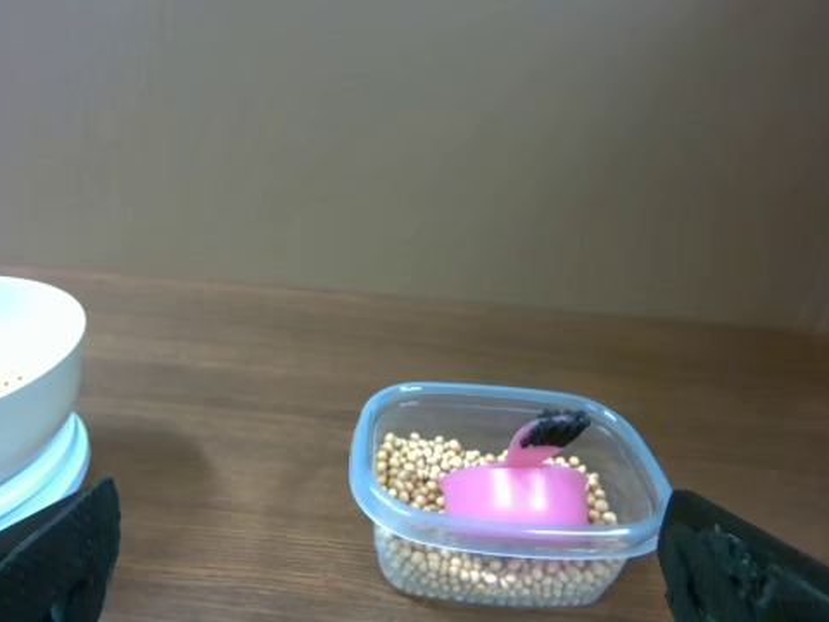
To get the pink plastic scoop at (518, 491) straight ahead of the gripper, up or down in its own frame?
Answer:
down
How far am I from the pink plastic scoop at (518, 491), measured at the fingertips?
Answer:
181 millimeters
